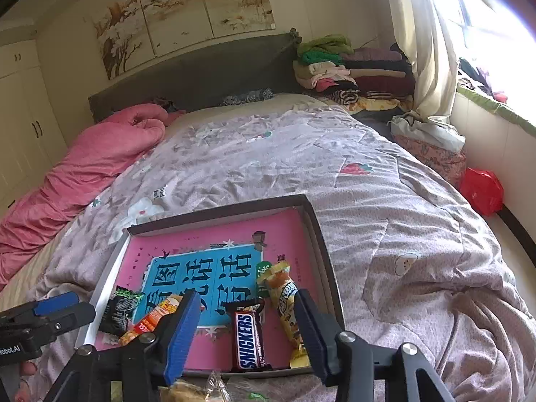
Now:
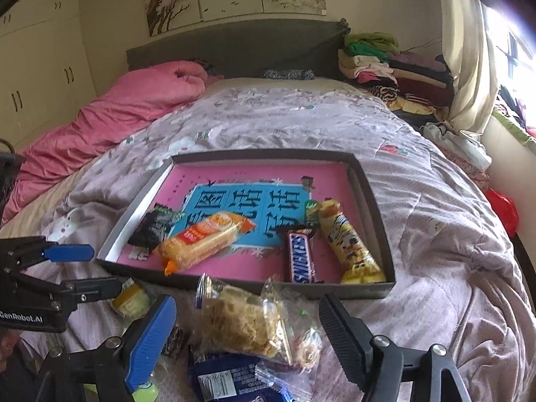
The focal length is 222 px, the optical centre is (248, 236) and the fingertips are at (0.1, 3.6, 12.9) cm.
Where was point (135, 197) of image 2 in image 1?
[99, 280]
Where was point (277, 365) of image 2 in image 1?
out of view
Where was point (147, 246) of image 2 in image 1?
[115, 333]
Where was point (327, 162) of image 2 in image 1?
[279, 210]
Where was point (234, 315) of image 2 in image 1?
out of view
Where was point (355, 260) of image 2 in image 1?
[301, 340]
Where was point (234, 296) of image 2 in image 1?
[183, 391]
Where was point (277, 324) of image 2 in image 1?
out of view
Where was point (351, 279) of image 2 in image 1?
[299, 357]
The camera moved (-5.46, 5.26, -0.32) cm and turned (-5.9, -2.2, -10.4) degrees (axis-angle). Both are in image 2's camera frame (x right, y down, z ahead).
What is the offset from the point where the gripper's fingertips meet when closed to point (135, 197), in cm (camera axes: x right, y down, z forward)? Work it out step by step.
Same point in image 1: (99, 280)
Lens distortion: too large to triangulate
Depth by eye ≈ 27.3 cm
Right of the camera ≈ -15.5 cm
Down from the camera ≈ -5.3 cm
From the fingertips = (right, down, depth) - fingertips = (-15.5, -5.3, 27.3) - (0.1, 3.6, 12.9) = (-15.6, -8.9, 14.4) cm
If I closed now, would that point be between the fingertips? no
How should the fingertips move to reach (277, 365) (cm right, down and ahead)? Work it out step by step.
Same point in image 1: out of view, so can't triangulate
Depth by eye ≈ 13.4 cm
Right of the camera ≈ 2.0 cm
Down from the camera ≈ 8.9 cm
From the fingertips = (right, down, depth) - fingertips = (2.0, 8.9, 13.4) - (0.1, 3.6, 12.9) = (1.9, 5.3, 0.5) cm
If I closed now, would that point be between the fingertips? no
